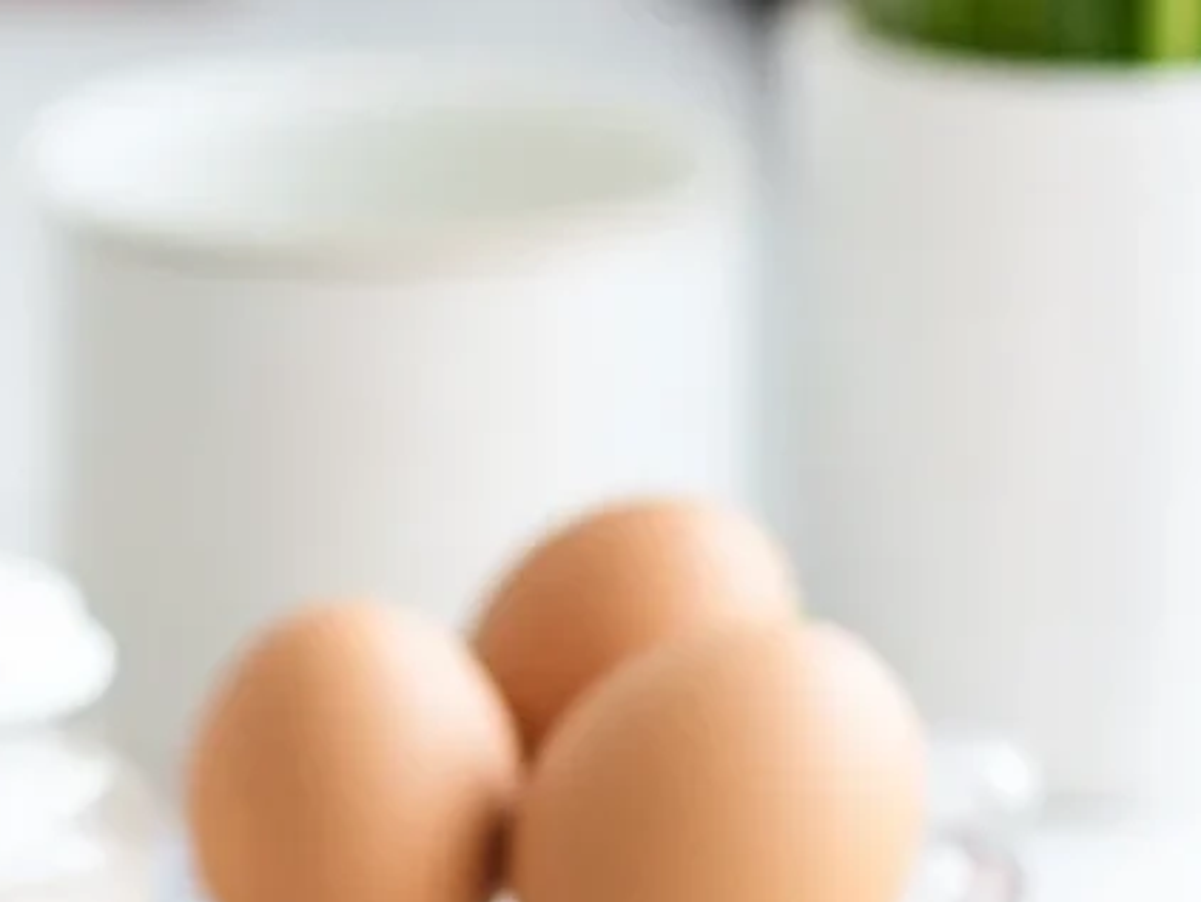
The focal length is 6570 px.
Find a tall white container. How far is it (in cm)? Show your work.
Position in the image: (365, 342)
Edges: (64, 465), (741, 186)
Apparent size = √((741 - 64)² + (465 - 186)²) = 732 px
True size ≈ 11.2 cm
Depth = focal length · true size / apparent size = 6570 · 11.2 / 732 = 100.5 cm
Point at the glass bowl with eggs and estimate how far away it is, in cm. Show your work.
Position in the image: (567, 823)
Edges: (166, 892), (1006, 752)
Apparent size = √((1006 - 166)² + (892 - 752)²) = 852 px
True size ≈ 11.3 cm
Depth = focal length · true size / apparent size = 6570 · 11.3 / 852 = 87.1 cm
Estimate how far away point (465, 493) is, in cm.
100.3
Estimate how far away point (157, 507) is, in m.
1.012
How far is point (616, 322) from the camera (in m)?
1.006
